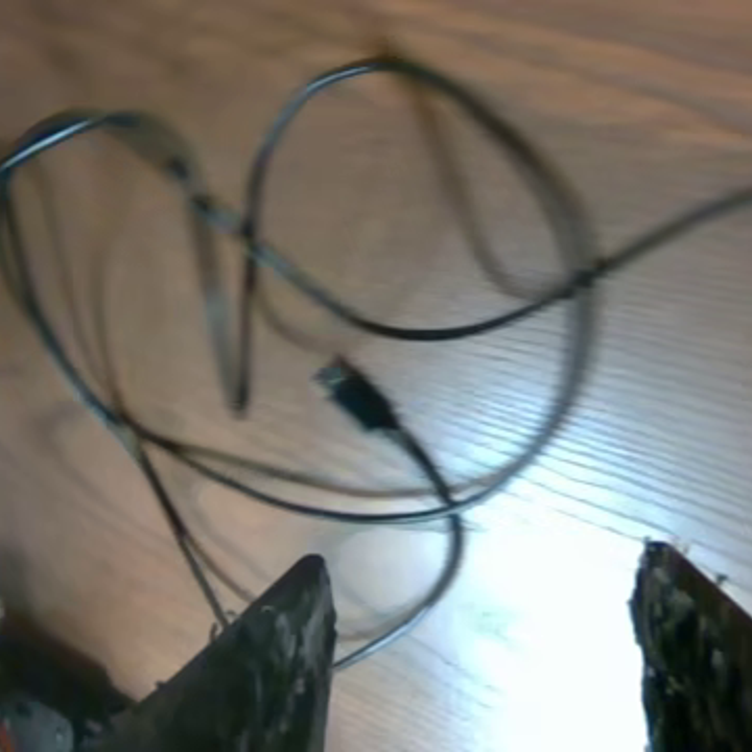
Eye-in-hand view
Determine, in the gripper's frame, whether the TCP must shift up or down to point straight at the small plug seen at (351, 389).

Down

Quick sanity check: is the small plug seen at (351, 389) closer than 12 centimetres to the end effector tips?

Nope

